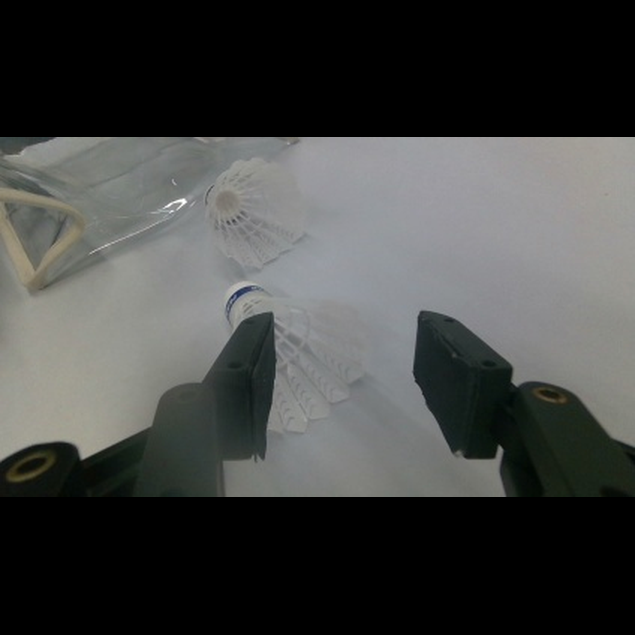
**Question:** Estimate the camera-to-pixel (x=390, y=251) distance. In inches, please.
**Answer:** 7.8 in.

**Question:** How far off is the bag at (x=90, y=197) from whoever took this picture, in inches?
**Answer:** 11.8 in.

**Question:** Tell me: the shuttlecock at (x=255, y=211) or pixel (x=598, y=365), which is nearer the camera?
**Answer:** Pixel (x=598, y=365).

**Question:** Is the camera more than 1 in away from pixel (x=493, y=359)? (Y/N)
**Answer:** Y.

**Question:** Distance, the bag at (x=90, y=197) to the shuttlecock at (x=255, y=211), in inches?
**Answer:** 7.8 in.

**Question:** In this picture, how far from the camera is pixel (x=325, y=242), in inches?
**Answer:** 8.3 in.

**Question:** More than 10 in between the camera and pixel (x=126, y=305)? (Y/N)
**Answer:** N.

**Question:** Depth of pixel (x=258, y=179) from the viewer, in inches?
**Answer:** 7.6 in.

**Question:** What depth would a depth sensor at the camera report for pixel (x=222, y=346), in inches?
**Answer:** 7.0 in.

